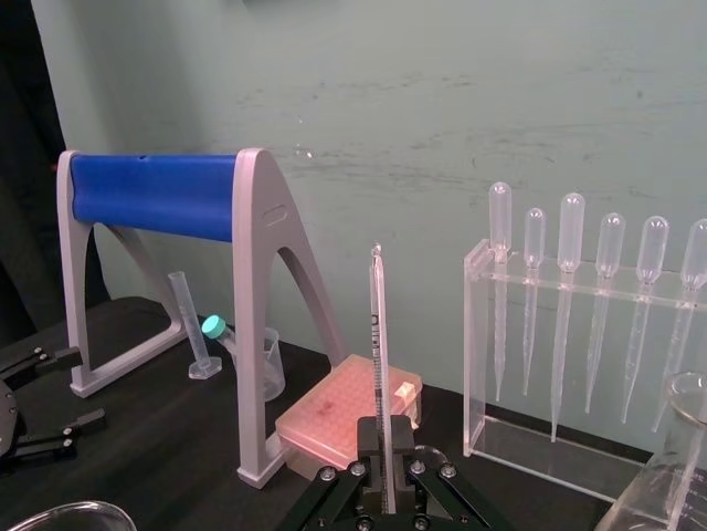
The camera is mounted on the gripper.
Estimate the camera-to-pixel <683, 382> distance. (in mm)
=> ~233 mm.
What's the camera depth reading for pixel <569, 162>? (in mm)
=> ~546 mm.
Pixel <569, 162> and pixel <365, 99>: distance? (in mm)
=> ~312 mm.
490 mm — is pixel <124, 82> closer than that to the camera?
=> No.
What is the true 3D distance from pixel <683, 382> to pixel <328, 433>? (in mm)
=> ~247 mm.
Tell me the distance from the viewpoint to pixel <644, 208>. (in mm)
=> ~519 mm.
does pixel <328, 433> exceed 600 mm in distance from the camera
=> No.
